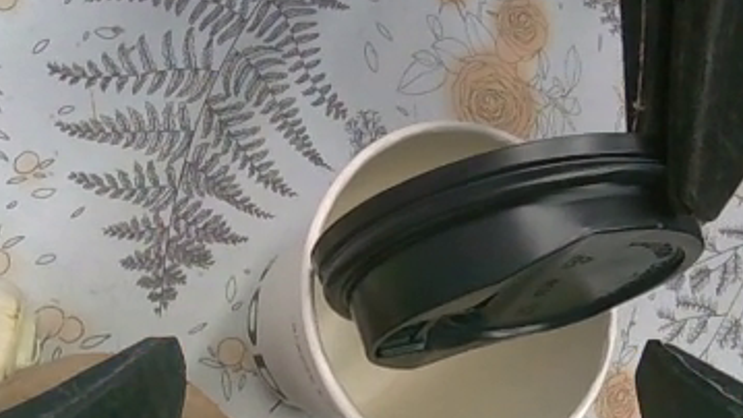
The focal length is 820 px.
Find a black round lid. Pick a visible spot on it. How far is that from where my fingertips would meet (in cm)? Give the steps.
Where the fingertips would meet: pixel (410, 360), depth ≈ 14.9 cm
Black round lid: pixel (524, 239), depth ≈ 14.5 cm
Forward = object depth - fingertip depth = 14.5 - 14.9 = -0.4 cm
Right of the fingertips ≈ 2.0 cm
Down from the fingertips ≈ -2.2 cm
Straight-line distance = √(forward² + right² + down²) = √((-0.4)² + 2.0² + (-2.2)²) = 3.0 cm
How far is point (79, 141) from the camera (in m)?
0.270
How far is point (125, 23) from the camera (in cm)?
28.2
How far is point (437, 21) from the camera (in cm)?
34.0
